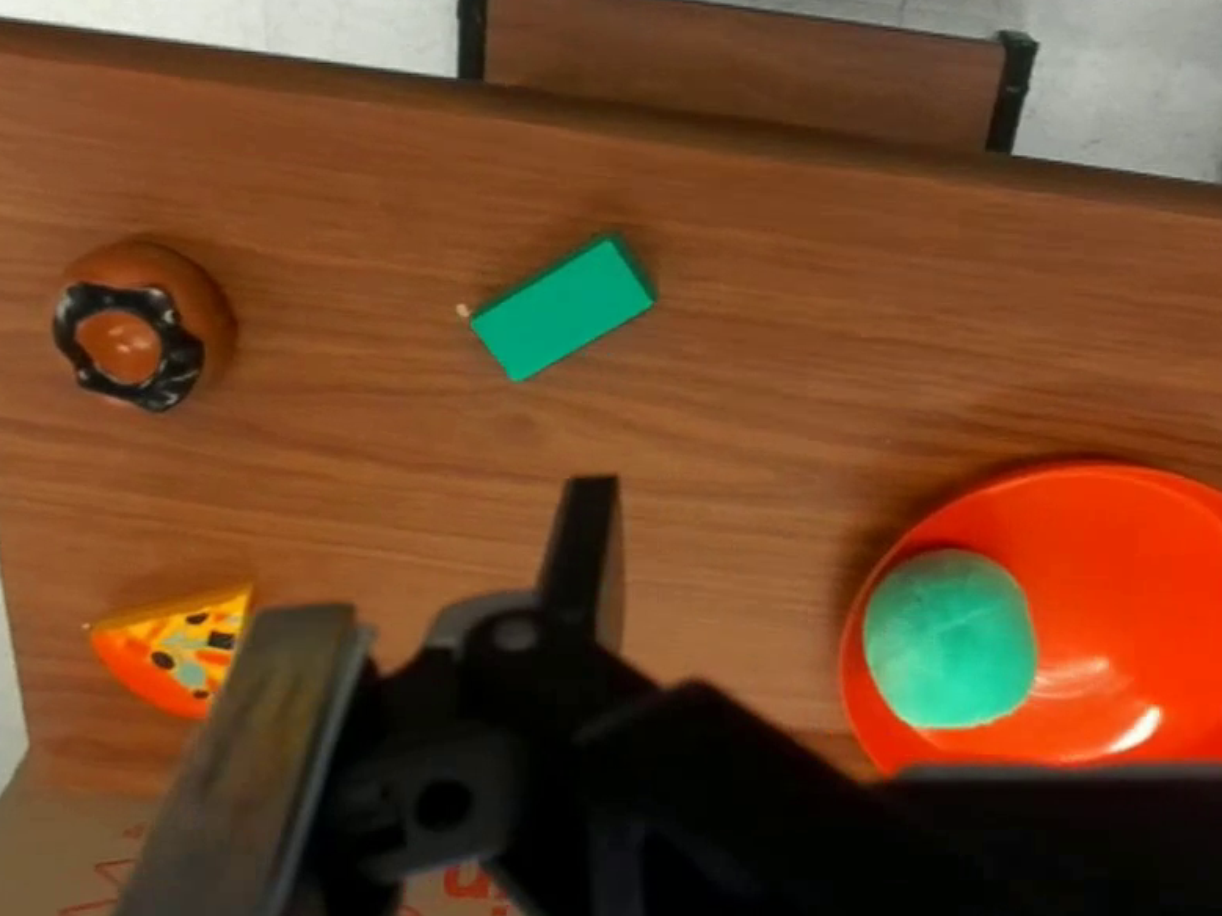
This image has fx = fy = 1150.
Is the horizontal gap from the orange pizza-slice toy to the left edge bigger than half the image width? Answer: no
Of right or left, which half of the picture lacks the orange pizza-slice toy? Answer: right
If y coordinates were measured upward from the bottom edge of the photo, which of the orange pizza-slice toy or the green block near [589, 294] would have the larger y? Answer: the green block
